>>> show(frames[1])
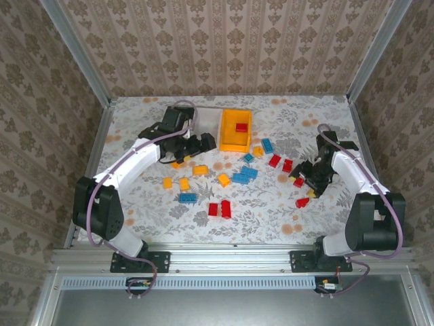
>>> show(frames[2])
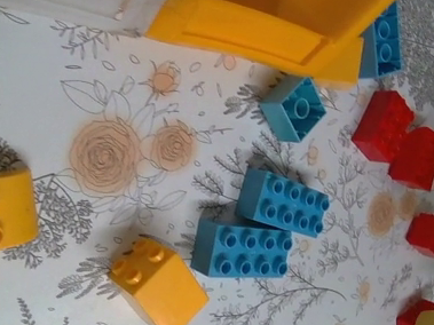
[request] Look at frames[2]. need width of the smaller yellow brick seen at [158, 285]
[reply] Around 0.033 metres across.
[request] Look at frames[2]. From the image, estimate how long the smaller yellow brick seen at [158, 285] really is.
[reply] 0.049 metres or so.
